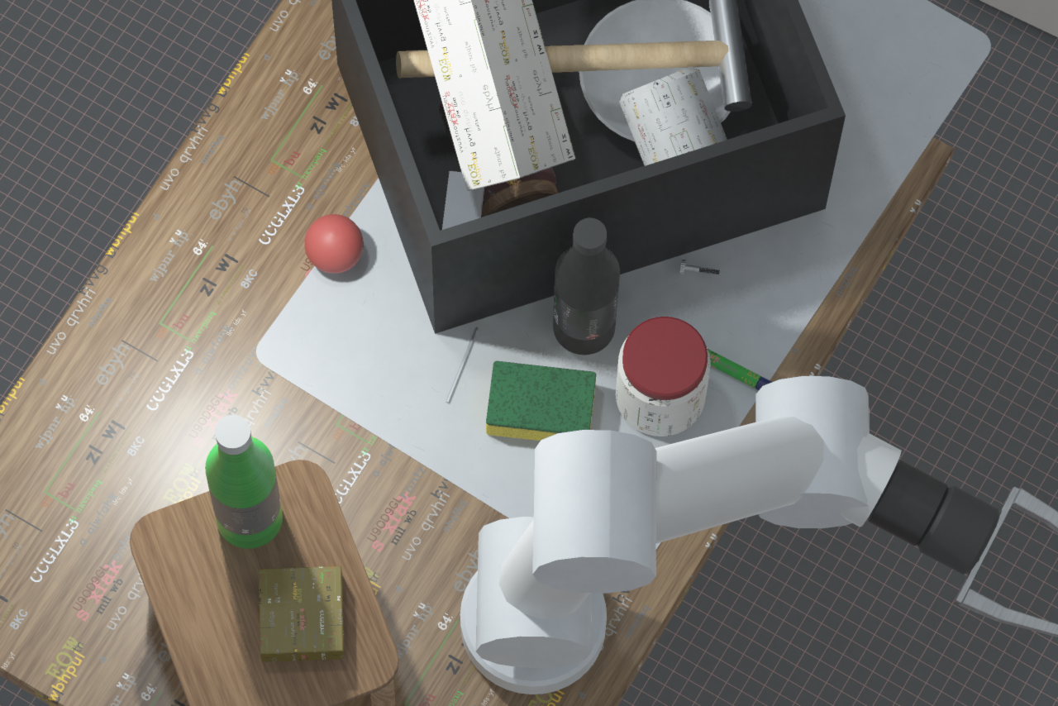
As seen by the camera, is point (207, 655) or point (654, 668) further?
point (654, 668)

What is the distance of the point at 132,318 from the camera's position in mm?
3568

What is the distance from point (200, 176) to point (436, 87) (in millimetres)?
248

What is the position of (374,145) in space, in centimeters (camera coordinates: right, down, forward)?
(-14.7, -19.8, 356.1)

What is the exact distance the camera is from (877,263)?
3596mm

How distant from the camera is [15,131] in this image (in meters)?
4.47

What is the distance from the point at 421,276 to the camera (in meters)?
3.52

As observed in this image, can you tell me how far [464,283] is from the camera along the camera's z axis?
136.65 inches

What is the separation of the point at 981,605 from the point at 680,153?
20.20 inches

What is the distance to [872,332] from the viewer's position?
14.385 ft

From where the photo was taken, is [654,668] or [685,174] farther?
[654,668]

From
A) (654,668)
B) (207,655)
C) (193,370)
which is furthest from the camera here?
(654,668)

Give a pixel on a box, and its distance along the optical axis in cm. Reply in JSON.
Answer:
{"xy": [301, 613], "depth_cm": 329.8}

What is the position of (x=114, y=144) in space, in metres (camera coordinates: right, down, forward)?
(-0.496, -0.250, 4.461)

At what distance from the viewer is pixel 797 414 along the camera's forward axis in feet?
11.01

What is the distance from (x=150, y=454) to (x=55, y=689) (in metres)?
0.24

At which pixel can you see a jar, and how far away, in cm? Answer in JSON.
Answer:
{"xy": [662, 376], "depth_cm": 343.4}

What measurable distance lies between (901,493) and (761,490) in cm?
16.0

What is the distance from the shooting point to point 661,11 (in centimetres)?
365.2
